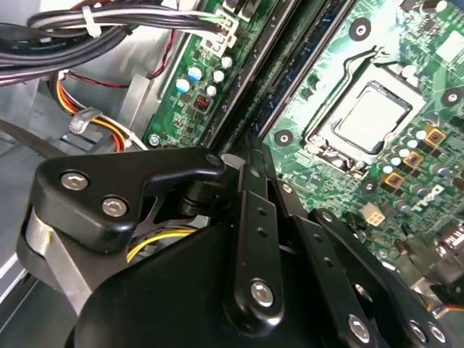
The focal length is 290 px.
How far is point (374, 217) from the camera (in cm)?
20.9
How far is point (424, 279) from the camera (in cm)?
21.6
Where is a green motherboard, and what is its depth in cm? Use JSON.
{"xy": [365, 138], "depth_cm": 18.5}
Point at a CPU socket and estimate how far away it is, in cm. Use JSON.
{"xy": [370, 110], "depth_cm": 17.6}
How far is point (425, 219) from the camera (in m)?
0.22
